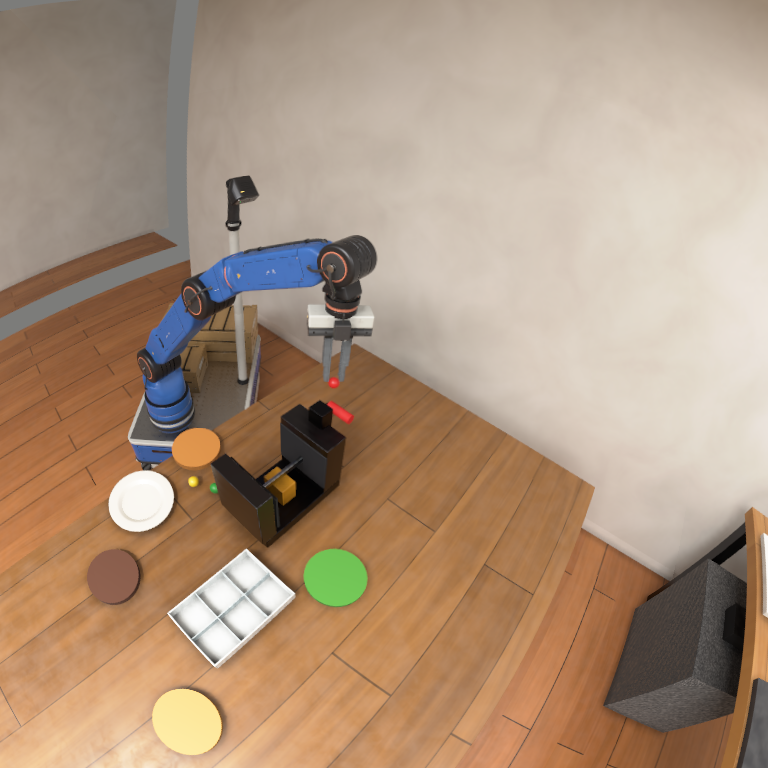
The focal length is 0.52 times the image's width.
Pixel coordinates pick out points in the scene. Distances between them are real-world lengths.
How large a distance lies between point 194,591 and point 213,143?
263.3 cm

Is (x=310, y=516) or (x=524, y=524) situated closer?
(x=310, y=516)

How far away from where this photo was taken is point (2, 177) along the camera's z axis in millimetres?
2007

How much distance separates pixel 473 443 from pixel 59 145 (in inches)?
167.94

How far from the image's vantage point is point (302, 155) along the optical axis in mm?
1795

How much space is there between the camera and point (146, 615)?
23.28 inches

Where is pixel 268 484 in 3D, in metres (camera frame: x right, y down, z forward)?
(-0.240, 0.209, 0.783)

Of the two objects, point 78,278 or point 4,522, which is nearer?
point 4,522

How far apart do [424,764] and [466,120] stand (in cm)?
188.4

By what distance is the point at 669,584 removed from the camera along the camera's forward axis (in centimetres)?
136.4

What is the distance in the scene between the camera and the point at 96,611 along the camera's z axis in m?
0.559

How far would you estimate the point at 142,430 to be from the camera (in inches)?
58.48

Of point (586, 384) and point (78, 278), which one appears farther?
point (78, 278)

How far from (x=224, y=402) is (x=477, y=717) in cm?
156.7

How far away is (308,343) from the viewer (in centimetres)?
245.1

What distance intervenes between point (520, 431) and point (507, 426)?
0.225ft

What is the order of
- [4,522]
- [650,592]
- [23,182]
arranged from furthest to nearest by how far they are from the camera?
[23,182]
[650,592]
[4,522]

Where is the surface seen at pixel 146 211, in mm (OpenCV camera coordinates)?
(-2652, -1926, 3581)

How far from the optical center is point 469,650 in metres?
0.663

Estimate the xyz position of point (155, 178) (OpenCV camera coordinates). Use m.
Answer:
(-2.512, -2.259, 3.442)

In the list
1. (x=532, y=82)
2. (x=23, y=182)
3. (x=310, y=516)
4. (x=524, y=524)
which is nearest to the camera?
(x=310, y=516)

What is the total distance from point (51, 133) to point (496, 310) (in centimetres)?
410.8

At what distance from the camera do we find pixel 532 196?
1276mm
